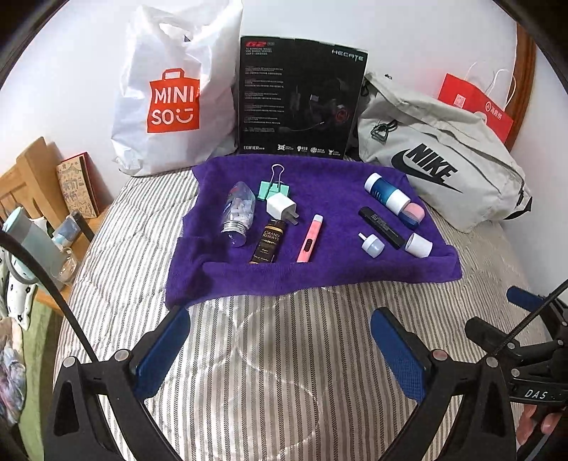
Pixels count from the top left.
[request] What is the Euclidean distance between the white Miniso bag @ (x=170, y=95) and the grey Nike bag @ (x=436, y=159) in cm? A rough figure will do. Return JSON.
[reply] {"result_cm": 44}
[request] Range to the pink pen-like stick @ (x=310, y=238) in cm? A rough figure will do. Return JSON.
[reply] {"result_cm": 25}
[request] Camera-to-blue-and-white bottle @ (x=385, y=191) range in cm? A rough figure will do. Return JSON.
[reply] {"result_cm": 31}
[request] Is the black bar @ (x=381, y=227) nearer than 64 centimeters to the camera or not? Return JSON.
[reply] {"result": true}
